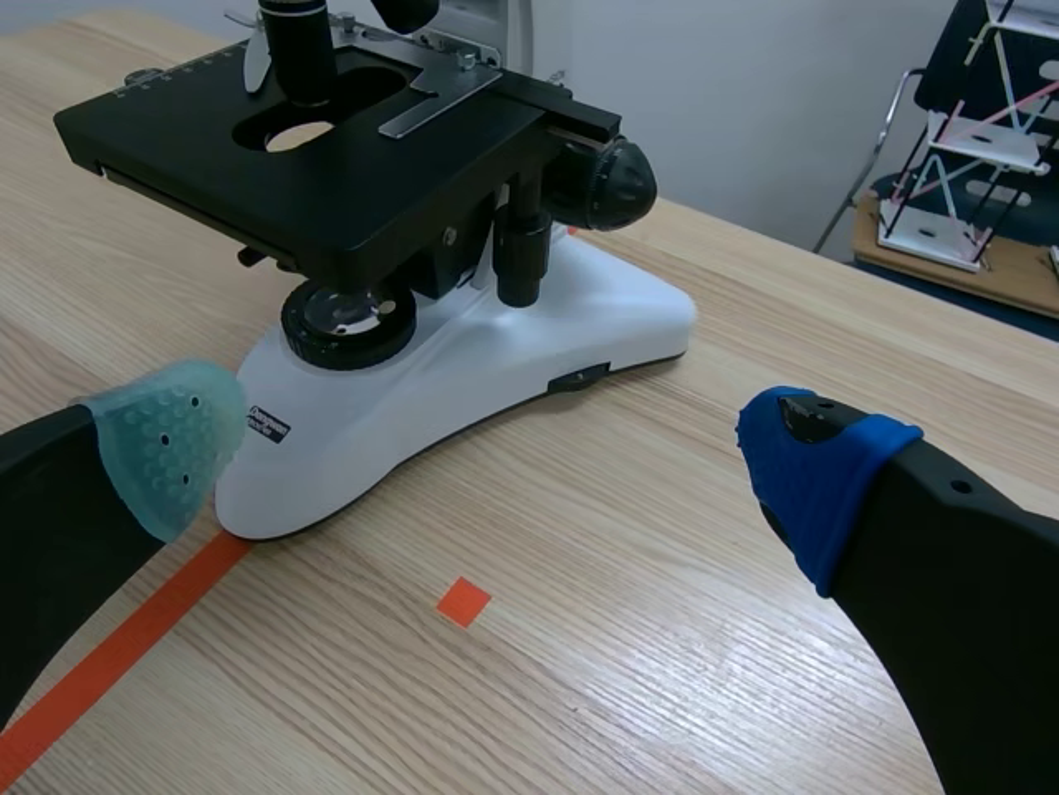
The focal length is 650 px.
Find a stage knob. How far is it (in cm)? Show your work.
Pixel: (522, 250)
Endpoints: (494, 238), (548, 244)
Span in the image = √((548 − 494)² + (244 − 238)²) = 54 px
Physical span ≈ 2.5 cm
Distance from the camera = focal length × physical span / span in the image = 650 × 2.5 / 54 = 30.1 cm
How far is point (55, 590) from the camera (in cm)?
8.1
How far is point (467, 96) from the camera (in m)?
0.258
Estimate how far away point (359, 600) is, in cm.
31.1
